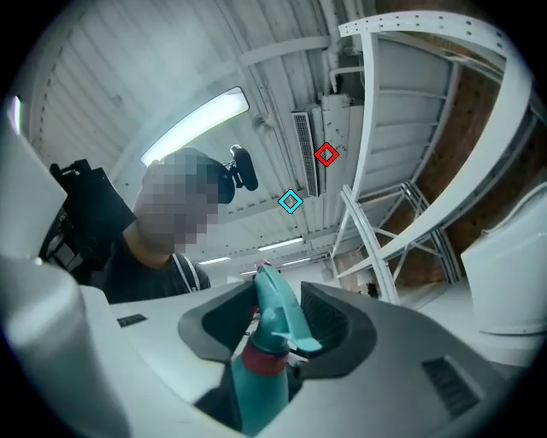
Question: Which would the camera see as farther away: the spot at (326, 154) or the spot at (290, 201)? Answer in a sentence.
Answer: Seen from the camera, of the spot at (326, 154) and the spot at (290, 201) the further one is the spot at (290, 201).

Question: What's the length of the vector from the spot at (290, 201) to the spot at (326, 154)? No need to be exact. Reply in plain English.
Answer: Straight-line distance, the spot at (290, 201) to the spot at (326, 154): 1.0 metres.

